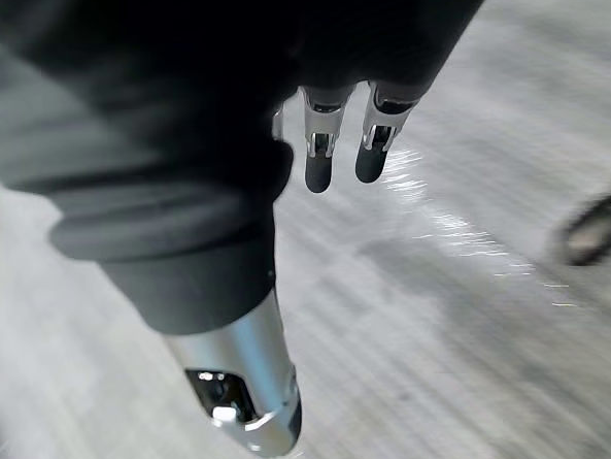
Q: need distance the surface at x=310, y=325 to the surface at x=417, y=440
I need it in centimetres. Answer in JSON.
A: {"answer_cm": 26.7}
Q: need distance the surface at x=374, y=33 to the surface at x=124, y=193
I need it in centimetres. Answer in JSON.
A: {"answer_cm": 6.0}
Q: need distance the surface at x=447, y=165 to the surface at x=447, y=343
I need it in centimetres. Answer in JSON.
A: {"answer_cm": 30.4}
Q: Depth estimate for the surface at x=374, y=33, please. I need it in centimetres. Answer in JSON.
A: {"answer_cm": 6.8}
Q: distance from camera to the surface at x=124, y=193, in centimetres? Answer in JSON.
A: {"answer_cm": 5.4}
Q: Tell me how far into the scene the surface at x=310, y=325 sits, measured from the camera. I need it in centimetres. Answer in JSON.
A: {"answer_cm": 62.7}
